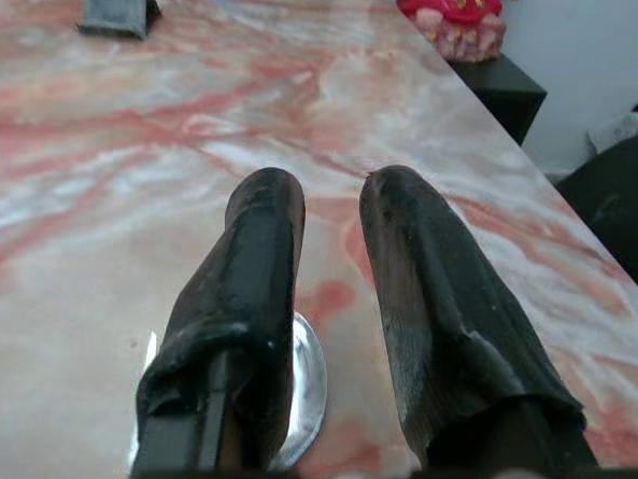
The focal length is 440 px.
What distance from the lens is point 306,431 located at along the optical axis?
0.532ft

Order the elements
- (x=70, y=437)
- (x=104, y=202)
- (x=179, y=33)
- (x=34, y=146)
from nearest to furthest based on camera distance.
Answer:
(x=70, y=437) < (x=104, y=202) < (x=34, y=146) < (x=179, y=33)

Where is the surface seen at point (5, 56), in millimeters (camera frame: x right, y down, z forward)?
(-264, -154, 369)

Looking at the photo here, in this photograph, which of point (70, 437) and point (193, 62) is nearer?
point (70, 437)

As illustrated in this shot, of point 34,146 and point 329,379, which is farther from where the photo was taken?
point 34,146

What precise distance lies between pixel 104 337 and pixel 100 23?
36.0cm

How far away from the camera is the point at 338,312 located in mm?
207

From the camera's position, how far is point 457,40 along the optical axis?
943 mm

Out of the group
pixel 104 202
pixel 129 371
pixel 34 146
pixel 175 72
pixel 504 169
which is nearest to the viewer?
pixel 129 371

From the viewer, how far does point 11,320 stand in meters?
0.186

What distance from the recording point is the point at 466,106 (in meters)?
0.413

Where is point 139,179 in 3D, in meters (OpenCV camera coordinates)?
(-0.110, -0.037, 0.267)

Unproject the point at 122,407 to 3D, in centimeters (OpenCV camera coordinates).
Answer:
(-7.3, 6.2, 16.2)

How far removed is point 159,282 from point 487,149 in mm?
273

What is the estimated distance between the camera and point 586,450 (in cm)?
6.5

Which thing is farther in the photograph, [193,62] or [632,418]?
[193,62]

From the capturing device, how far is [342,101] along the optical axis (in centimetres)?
38.2

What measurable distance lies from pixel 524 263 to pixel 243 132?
0.685 ft

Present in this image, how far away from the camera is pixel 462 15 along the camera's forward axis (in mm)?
930

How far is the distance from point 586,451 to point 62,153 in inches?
12.02

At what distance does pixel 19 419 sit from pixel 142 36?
1.259 feet

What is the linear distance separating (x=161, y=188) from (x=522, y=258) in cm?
21.8

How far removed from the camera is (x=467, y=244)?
0.231 feet
